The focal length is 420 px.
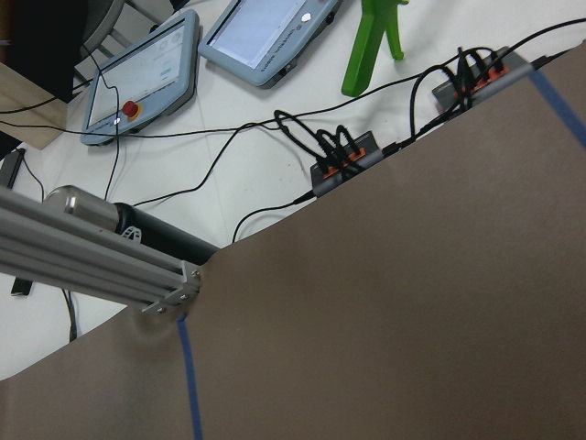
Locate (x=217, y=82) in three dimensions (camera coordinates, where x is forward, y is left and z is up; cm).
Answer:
(76.1, 13.6, 24.4)

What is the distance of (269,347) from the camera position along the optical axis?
0.396 meters

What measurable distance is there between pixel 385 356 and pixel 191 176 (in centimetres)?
47.5

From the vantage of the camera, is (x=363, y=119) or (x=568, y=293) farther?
(x=363, y=119)

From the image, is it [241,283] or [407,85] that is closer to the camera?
[241,283]

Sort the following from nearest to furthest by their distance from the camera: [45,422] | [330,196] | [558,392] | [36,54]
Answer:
[558,392], [330,196], [45,422], [36,54]

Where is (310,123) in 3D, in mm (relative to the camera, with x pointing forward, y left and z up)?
(613, -26, 138)

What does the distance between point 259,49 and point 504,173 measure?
47.6cm

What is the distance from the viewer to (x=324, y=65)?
0.641 metres

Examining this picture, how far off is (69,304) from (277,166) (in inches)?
17.65

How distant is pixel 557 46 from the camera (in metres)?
0.459

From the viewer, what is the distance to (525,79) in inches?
14.36

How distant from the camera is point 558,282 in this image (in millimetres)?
299

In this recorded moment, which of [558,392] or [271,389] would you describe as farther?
[271,389]

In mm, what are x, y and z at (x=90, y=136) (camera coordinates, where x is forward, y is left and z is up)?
(864, 416, 169)

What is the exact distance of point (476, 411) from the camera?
0.973ft

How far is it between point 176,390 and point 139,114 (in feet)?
1.790

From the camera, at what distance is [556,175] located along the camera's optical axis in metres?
0.325

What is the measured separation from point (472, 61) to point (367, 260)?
26.7cm

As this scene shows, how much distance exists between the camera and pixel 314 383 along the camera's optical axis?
36.2 cm

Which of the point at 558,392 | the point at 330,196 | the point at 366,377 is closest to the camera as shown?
the point at 558,392

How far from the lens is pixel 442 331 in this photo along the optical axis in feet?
1.070

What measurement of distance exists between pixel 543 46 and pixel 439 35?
5.14 inches
